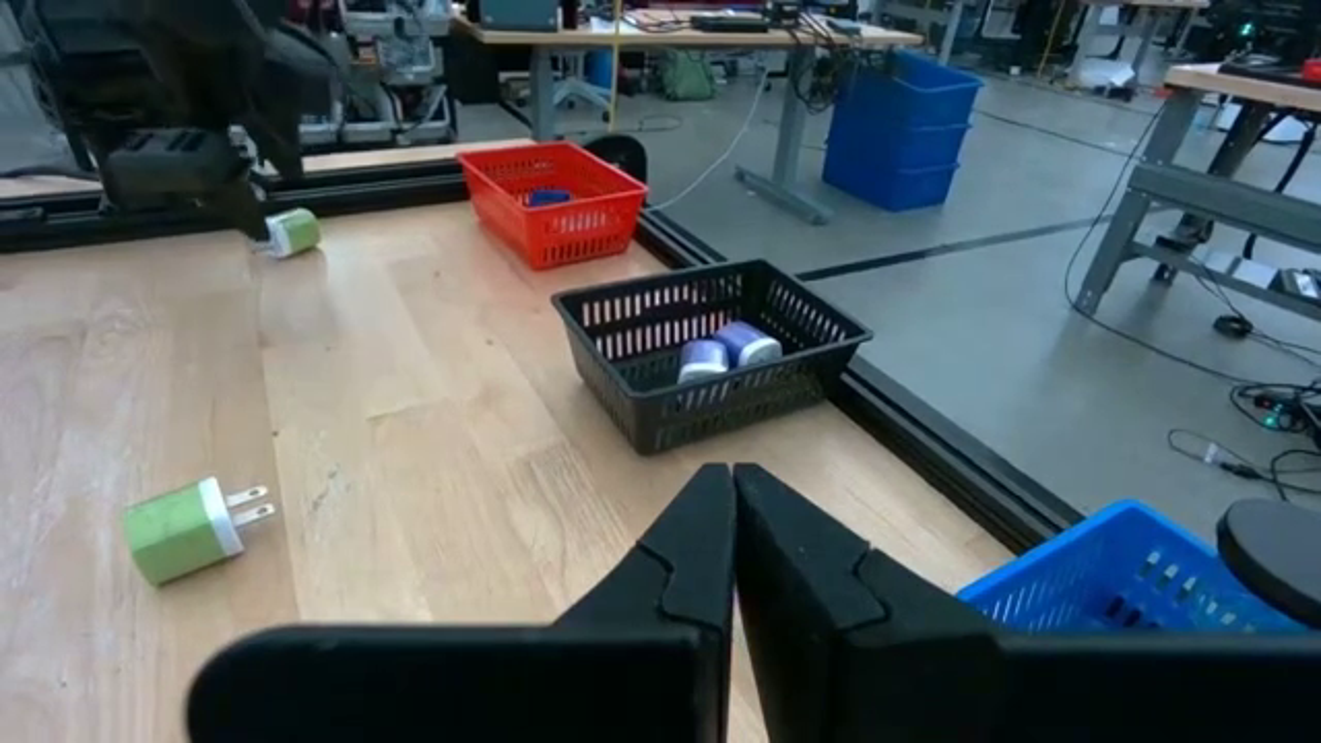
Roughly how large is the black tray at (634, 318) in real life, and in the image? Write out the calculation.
Real size ≈ 15.3 cm
Edges: (585, 380), (832, 306)
Size in pixels = √((832 − 585)² + (380 − 306)²) = 258 px
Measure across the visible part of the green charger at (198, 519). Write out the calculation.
Real size ≈ 3.3 cm
Edges: (186, 487), (214, 562)
Size in pixels = √((214 − 186)² + (562 − 487)²) = 80 px
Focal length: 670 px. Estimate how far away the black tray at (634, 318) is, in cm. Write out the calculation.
Depth = focal length × real size / size in pixels = 670 × 15.3 / 258 = 39.7 cm
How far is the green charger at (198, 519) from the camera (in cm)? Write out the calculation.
Depth = focal length × real size / size in pixels = 670 × 3.3 / 80 = 27.6 cm
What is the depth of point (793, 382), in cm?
37.6
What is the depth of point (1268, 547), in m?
0.191
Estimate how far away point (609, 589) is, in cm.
6.5
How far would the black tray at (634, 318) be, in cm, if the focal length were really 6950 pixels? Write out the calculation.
Depth = focal length × real size / size in pixels = 6950 × 15.3 / 258 = 412.2 cm
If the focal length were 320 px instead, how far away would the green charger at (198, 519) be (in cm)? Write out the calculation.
Depth = focal length × real size / size in pixels = 320 × 3.3 / 80 = 13.2 cm
